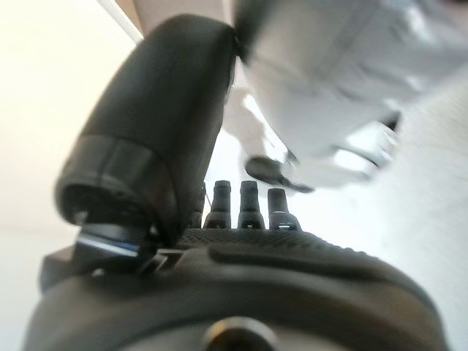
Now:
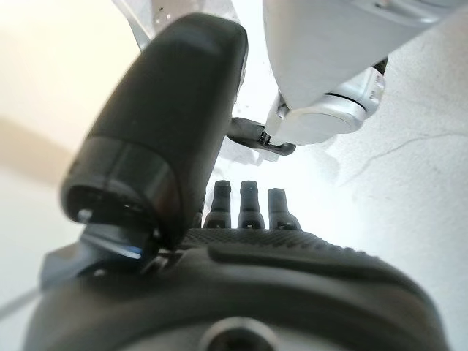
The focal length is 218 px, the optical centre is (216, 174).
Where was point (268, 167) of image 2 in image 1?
hidden
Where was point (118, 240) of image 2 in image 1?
on the gripper
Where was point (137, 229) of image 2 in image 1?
on the gripper
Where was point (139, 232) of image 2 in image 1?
on the gripper
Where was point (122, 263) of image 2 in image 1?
on the gripper
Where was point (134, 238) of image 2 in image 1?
on the gripper
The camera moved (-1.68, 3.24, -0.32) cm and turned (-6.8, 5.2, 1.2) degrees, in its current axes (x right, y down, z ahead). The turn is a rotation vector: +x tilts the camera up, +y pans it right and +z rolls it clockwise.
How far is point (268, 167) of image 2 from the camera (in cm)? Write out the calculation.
Match in image 1: hidden, so can't triangulate
Estimated depth ≈ 63.6 cm
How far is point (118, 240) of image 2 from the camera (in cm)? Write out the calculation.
Match in image 1: it moves with the camera, so can't triangulate
Estimated depth ≈ 5.6 cm
